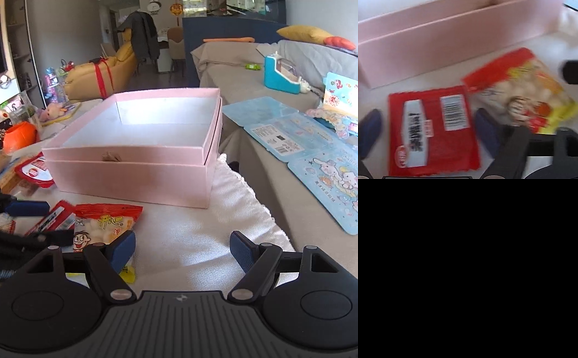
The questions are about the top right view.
How much distance lies between the empty pink box located at (456, 22) and the flat red snack packet located at (433, 129), point to point?
[a] 2cm
[b] 4cm
[c] 8cm
[d] 1cm
=> [c] 8cm
Depth to the flat red snack packet located at (433, 129), please.
[a] 13cm
[b] 6cm
=> [a] 13cm
Compared with pixel (406, 112), is pixel (560, 123) farther from the camera?
[a] No
[b] Yes
=> [b] Yes
What's the distance from my viewpoint to the empty pink box located at (456, 22)?
[a] 16cm
[b] 35cm
=> [a] 16cm
Seen from the camera, which is farther off, pixel (560, 37) or pixel (481, 39)?
[a] pixel (560, 37)
[b] pixel (481, 39)
=> [a] pixel (560, 37)
How far is pixel (458, 49) from where the picture was taken?
[a] 26cm
[b] 18cm
=> [b] 18cm
From the camera, how far is pixel (495, 104)?
[a] 5cm
[b] 16cm
[c] 9cm
=> [b] 16cm
